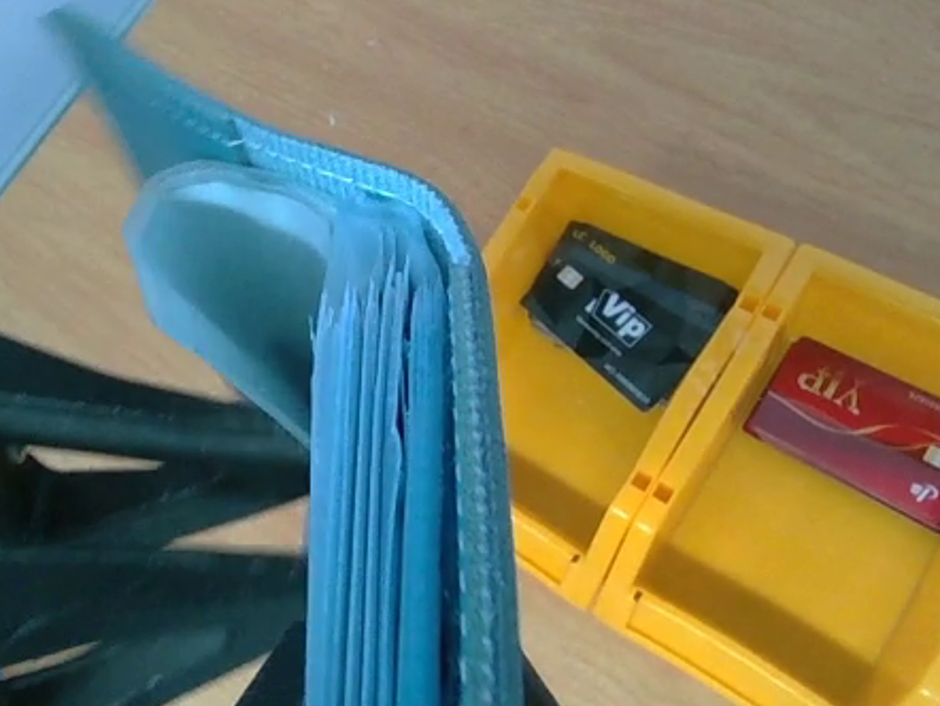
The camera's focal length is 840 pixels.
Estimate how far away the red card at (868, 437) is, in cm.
38.7
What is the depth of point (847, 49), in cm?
45.4
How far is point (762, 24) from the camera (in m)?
0.474
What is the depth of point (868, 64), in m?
0.447
